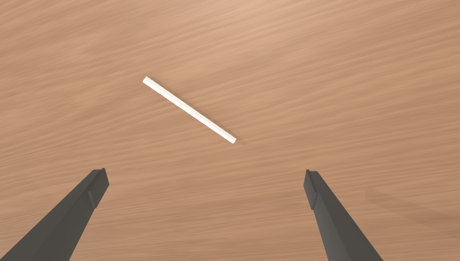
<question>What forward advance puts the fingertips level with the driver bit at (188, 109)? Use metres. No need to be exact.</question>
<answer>0.05</answer>
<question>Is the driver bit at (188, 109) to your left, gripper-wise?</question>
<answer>Yes</answer>
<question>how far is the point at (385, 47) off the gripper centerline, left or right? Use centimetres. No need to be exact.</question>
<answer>9 right</answer>
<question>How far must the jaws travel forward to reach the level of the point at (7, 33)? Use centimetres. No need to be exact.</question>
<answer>6</answer>
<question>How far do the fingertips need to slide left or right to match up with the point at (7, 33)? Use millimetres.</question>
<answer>109 left</answer>
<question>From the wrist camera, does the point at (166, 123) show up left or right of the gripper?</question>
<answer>left</answer>
